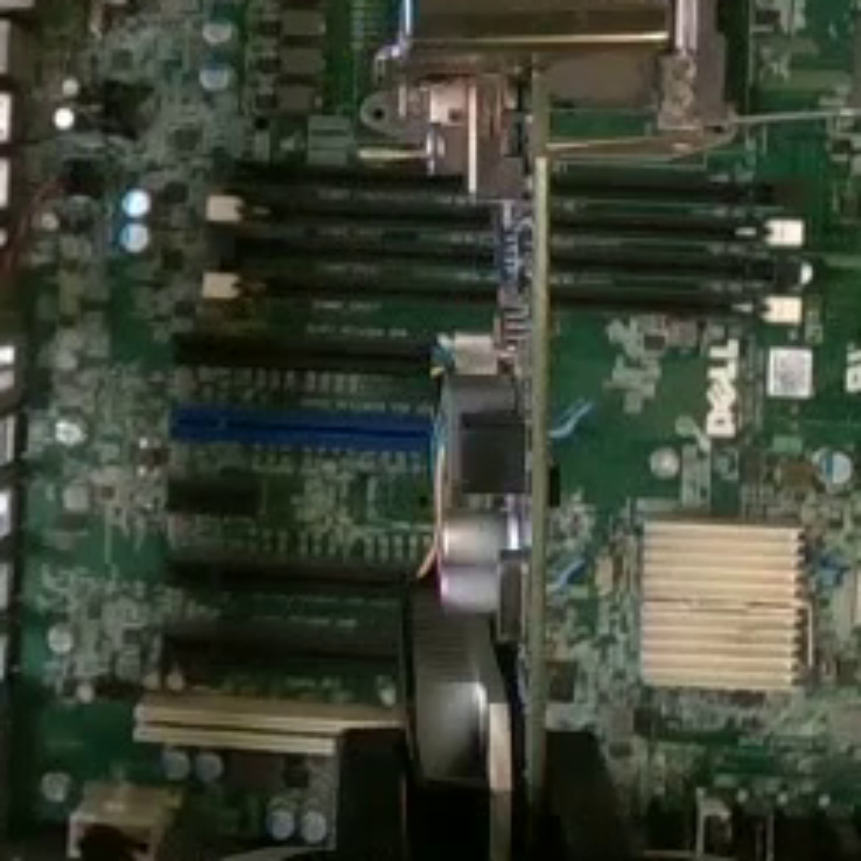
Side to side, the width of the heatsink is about 0.04 m.
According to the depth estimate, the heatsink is 0.37 m from the camera.
